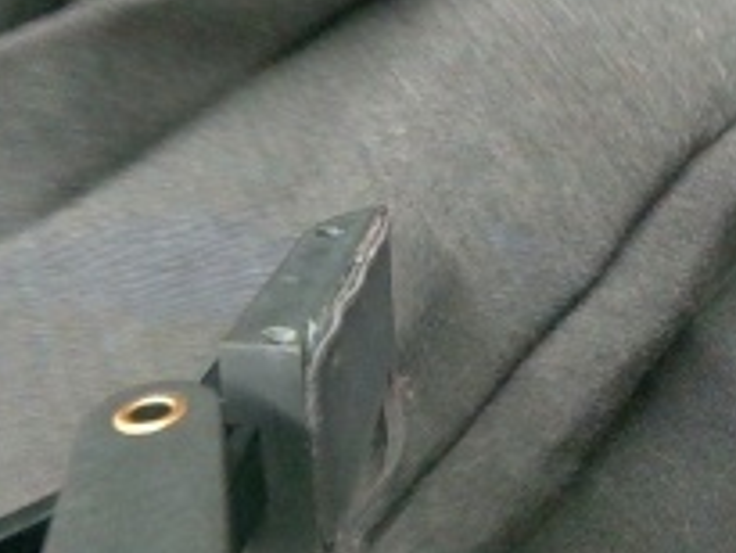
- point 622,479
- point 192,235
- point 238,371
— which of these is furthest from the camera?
point 192,235

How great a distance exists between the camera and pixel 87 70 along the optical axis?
13.2cm

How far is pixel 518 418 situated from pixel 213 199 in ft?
0.189

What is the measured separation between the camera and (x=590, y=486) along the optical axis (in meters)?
0.094

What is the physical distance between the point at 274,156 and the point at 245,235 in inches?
0.63

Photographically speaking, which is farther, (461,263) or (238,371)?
(461,263)

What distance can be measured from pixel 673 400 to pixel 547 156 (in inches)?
1.47

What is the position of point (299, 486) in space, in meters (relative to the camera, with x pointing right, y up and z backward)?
(-0.005, -0.018, -0.071)

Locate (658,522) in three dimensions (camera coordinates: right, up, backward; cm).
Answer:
(3.5, -3.0, -9.1)

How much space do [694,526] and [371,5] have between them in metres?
0.104

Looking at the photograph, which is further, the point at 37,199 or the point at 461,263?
the point at 37,199

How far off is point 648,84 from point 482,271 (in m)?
0.039

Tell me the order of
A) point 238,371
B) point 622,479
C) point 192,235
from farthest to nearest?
point 192,235
point 622,479
point 238,371

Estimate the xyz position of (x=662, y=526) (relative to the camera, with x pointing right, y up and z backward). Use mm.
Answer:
(35, -30, -91)

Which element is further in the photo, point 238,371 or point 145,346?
point 145,346

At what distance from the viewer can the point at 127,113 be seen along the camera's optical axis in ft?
0.443

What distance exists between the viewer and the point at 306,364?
0.070 m

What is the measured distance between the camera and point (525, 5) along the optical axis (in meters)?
0.126

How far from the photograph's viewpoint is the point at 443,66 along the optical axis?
0.125 meters

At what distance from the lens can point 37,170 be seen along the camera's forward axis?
13.3 centimetres

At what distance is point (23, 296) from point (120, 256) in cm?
1.5

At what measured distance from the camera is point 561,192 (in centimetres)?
10.3

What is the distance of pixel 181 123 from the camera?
0.451 ft
